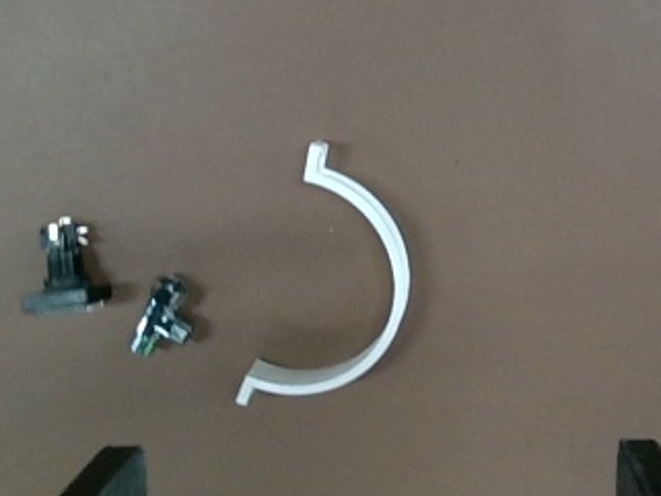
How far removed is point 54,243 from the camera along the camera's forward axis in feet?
1.984

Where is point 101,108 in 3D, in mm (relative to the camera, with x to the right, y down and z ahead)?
(-161, -101, 586)

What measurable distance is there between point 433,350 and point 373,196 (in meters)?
0.119

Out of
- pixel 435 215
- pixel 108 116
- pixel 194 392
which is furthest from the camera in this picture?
pixel 194 392

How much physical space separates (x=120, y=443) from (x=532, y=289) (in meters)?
0.334

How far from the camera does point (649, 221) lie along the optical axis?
0.517m

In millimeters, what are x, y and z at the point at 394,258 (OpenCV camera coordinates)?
(44, 6, 540)

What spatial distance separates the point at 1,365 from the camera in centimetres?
65.5

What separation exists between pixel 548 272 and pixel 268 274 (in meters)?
0.199

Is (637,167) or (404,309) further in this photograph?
(404,309)

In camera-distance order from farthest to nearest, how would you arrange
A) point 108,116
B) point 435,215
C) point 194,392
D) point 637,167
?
point 194,392 → point 108,116 → point 435,215 → point 637,167

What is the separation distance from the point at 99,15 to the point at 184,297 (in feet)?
0.686

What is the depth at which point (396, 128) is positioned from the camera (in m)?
0.541

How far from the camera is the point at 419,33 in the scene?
52.1cm

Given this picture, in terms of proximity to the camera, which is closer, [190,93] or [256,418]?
[190,93]

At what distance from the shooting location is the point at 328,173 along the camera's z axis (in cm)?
54.9

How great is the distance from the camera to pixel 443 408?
1.914ft

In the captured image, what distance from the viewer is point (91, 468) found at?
0.498ft

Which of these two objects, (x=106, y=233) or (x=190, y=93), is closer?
(x=190, y=93)

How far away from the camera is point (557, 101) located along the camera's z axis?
20.14 inches

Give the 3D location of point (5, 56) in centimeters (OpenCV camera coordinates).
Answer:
(-23.1, -13.8, 59.2)

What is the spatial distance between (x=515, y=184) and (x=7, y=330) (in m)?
0.398

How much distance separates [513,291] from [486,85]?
144mm
